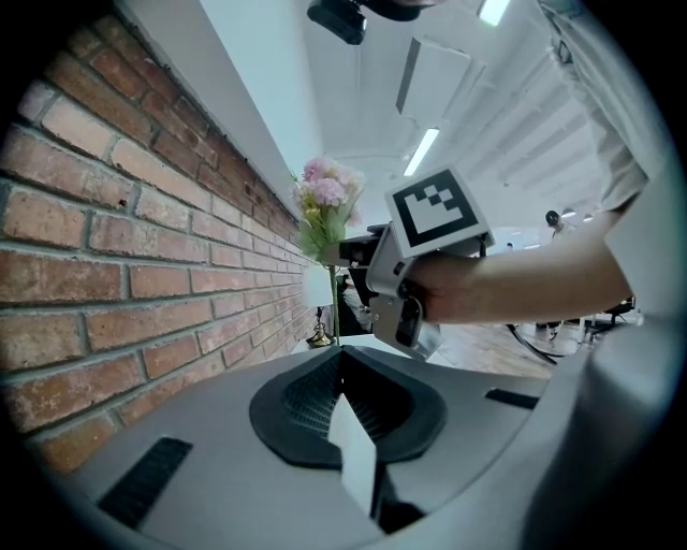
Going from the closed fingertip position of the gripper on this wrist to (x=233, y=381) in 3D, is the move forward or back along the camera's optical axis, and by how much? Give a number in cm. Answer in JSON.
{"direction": "back", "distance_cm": 5.0}

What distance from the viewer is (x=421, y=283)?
5.06 inches

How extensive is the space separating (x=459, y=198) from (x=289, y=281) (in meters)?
0.773

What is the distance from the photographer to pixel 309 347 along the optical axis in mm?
698

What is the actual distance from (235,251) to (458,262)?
1.525ft

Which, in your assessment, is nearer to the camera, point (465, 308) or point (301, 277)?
point (465, 308)

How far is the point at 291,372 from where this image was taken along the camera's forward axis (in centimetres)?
7.3

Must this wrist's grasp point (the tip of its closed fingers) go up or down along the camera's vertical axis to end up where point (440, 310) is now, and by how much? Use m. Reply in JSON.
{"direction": "up", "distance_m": 0.020}

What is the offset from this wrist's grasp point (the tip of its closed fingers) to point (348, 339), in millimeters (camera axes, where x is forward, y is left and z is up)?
(662, -23, -290)

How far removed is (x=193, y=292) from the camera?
238mm

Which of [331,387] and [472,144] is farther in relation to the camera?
[472,144]

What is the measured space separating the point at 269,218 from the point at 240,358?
50.7 cm

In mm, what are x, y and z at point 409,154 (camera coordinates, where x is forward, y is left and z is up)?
(2039, -1021, 1779)

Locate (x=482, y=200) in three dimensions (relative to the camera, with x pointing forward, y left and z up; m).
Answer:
(3.154, -3.558, 1.803)

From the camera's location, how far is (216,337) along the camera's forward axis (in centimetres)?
27.8

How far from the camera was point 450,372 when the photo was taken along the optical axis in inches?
2.55

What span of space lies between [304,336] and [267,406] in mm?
950

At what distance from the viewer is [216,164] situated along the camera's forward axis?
0.290 m

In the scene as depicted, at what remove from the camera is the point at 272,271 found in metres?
0.596

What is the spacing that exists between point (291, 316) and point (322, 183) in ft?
2.263

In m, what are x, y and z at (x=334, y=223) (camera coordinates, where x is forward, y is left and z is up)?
(0.218, 0.011, 0.065)

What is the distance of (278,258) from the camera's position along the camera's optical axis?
666 mm

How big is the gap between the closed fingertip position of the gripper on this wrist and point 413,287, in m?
0.074

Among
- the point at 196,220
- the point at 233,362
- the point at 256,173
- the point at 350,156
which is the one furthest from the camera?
the point at 350,156

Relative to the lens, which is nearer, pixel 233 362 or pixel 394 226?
pixel 394 226

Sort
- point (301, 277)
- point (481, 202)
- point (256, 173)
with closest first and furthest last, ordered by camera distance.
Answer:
point (256, 173) → point (301, 277) → point (481, 202)

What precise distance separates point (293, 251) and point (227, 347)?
0.644 meters
